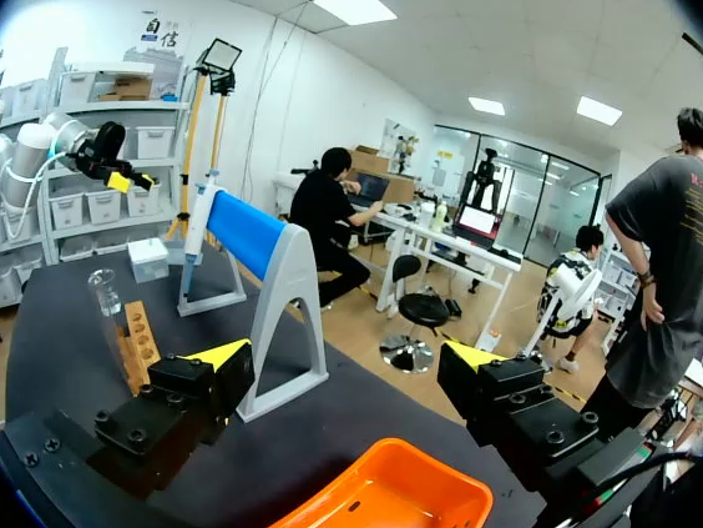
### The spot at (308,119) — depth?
~2.83 m

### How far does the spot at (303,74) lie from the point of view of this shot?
~2.46 m

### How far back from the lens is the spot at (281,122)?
~2.57 m

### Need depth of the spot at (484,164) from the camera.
~2.53 m

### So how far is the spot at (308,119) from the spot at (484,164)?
~2.14 m

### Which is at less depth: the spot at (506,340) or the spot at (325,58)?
the spot at (506,340)

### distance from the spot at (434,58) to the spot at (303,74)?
~1.65 m

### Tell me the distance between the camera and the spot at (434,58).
~2.43 m

